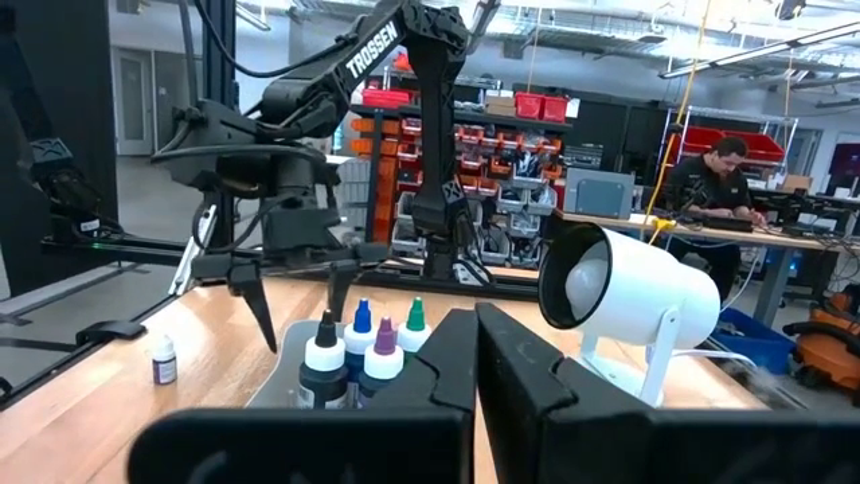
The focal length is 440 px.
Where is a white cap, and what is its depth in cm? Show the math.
Location: (324, 358)
Edges: (306, 353), (345, 355)
Size in the image = √((345 − 306)² + (355 − 353)²) = 39 px
Real size ≈ 2.7 cm
Distance = focal length × real size / size in the image = 440 × 2.7 / 39 = 30.5 cm
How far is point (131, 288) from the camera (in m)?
2.554
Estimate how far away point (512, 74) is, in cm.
468.8
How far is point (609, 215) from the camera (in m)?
2.232
